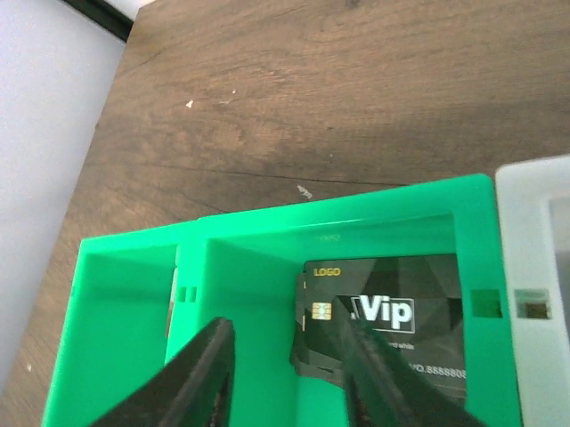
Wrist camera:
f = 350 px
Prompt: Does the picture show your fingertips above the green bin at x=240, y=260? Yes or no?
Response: no

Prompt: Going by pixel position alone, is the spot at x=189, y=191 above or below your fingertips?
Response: above

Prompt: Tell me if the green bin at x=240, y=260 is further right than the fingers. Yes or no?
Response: no

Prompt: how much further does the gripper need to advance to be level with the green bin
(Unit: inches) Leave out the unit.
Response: 2.8

